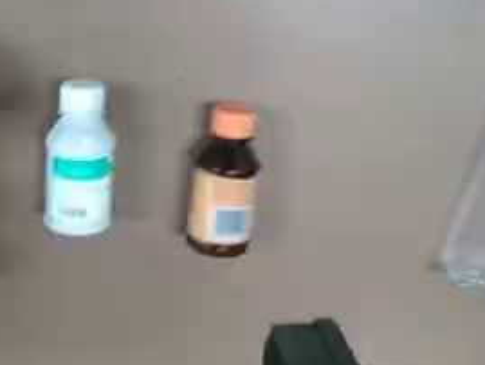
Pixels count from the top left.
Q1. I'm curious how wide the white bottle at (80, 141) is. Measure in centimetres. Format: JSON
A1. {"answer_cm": 4}

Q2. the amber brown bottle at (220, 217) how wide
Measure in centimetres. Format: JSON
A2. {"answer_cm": 4}

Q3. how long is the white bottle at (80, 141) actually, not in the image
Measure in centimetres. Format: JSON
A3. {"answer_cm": 10}

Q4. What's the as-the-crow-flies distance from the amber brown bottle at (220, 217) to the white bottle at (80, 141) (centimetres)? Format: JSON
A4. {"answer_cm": 10}

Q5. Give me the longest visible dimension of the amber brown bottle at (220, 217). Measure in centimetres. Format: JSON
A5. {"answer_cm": 10}

